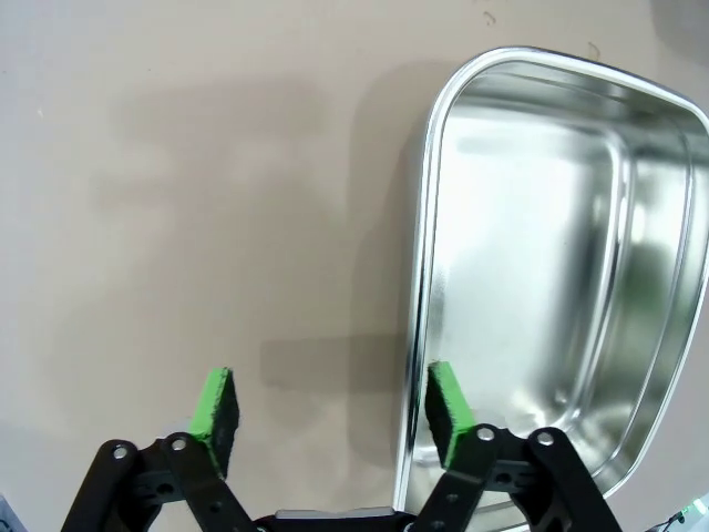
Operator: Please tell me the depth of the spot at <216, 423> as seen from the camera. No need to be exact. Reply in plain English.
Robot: The spot at <216, 423> lies at roughly 11cm from the camera.
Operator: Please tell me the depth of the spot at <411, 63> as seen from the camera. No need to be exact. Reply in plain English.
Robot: The spot at <411, 63> lies at roughly 14cm from the camera.
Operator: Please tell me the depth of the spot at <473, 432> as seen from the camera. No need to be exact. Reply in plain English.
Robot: The spot at <473, 432> lies at roughly 10cm from the camera.
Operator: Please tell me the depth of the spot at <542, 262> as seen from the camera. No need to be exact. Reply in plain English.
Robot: The spot at <542, 262> lies at roughly 17cm from the camera.
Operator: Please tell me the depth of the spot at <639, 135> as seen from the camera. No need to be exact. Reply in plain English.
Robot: The spot at <639, 135> lies at roughly 14cm from the camera.
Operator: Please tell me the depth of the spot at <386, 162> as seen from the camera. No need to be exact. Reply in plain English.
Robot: The spot at <386, 162> lies at roughly 15cm from the camera.
